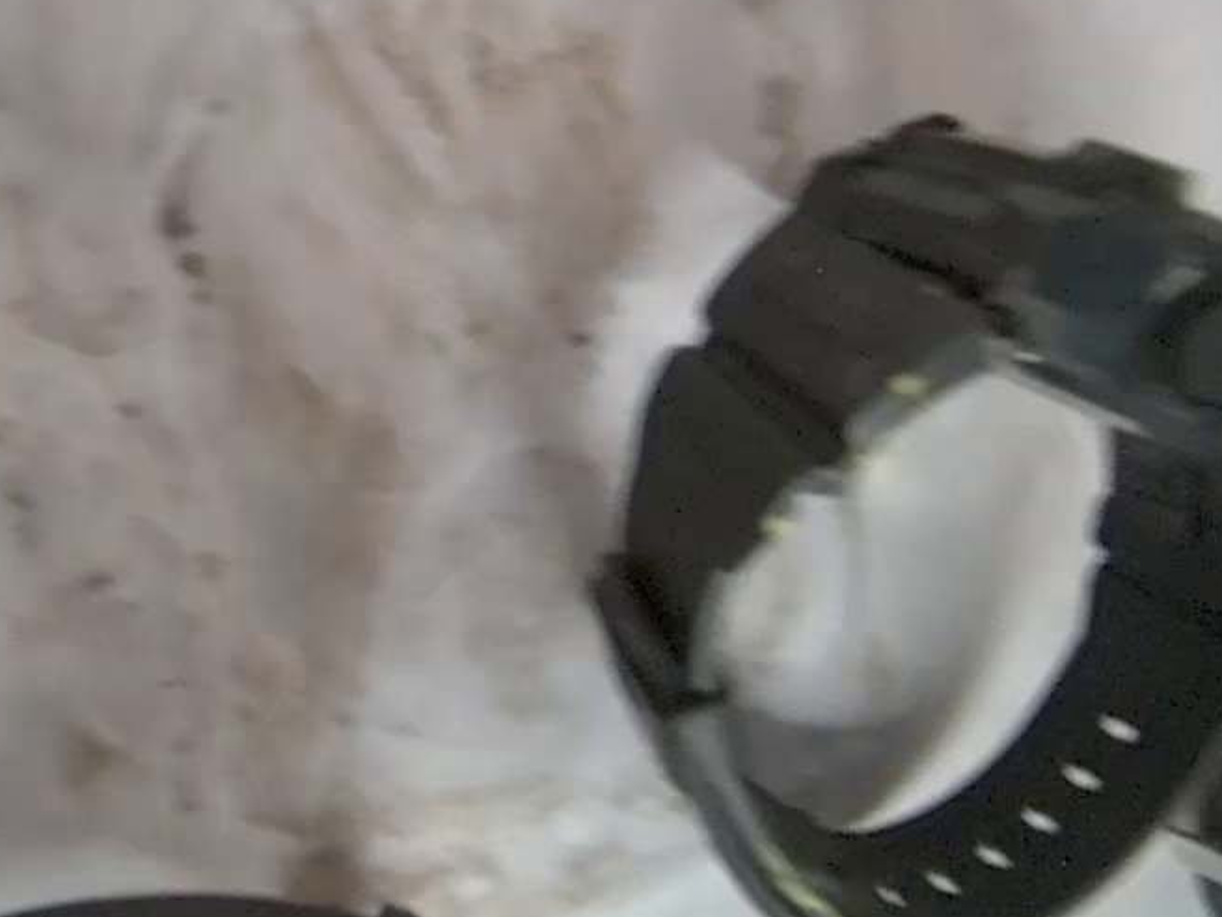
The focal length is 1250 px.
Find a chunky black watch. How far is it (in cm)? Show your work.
Location: (950, 258)
Edges: (731, 870), (1190, 207)
Size in the image = sqrt((1190 - 731)^2 + (870 - 207)^2) = 806 px
True size: about 6.6 cm
Depth = focal length * true size / size in the image = 1250 * 6.6 / 806 = 10.2 cm
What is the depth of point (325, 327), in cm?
11.7
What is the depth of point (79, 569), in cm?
10.9
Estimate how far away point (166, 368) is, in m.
0.111
